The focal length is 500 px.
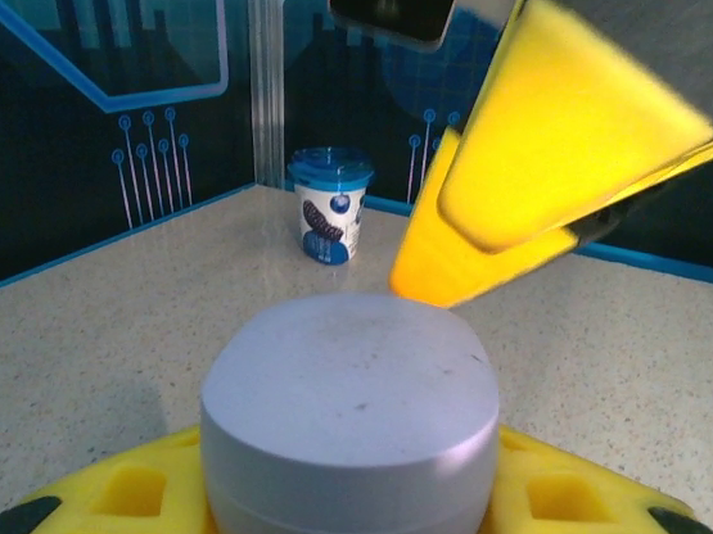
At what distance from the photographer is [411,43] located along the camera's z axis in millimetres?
172

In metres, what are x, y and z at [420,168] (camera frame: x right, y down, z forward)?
(0.095, -0.146, 0.748)

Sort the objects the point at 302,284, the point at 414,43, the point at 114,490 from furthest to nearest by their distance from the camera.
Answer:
1. the point at 302,284
2. the point at 414,43
3. the point at 114,490

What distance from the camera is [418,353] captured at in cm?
6.7

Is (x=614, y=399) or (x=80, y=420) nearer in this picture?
(x=80, y=420)

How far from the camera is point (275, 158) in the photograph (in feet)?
2.763

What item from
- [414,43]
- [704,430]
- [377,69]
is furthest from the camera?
[377,69]

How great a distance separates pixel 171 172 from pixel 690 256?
0.687m

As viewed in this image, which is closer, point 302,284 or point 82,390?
point 82,390

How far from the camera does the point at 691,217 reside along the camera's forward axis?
61.0 centimetres

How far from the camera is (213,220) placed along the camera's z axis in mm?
662

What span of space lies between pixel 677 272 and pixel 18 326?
70.9 cm

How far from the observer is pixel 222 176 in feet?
2.576

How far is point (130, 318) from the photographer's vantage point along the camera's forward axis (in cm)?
44.2

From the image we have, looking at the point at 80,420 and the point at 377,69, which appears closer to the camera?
the point at 80,420

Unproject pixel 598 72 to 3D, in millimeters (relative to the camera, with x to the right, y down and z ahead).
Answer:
(36, -29, 75)

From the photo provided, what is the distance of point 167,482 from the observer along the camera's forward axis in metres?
0.064

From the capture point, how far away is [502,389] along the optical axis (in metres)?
0.380

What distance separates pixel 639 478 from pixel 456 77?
0.532m

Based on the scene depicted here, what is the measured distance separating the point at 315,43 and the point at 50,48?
0.368 metres

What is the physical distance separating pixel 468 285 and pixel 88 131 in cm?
55.7

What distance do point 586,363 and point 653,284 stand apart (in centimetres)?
20.2

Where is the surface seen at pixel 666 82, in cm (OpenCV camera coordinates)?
(4.5, -2.7, 7.3)
